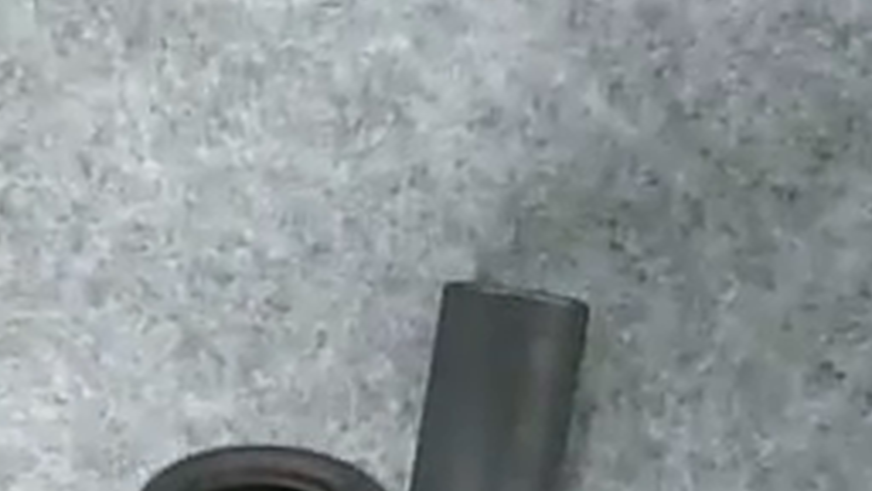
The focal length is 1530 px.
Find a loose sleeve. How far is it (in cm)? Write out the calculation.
Pixel: (502, 427)
Edges: (420, 420), (568, 445)
Size in pixels = √((568 − 420)² + (445 − 420)²) = 150 px
Physical size ≈ 1.8 cm
Distance = focal length × physical size / size in pixels = 1530 × 1.8 / 150 = 18.4 cm
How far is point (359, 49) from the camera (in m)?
0.201
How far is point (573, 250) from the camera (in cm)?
19.6
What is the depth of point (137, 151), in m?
0.205
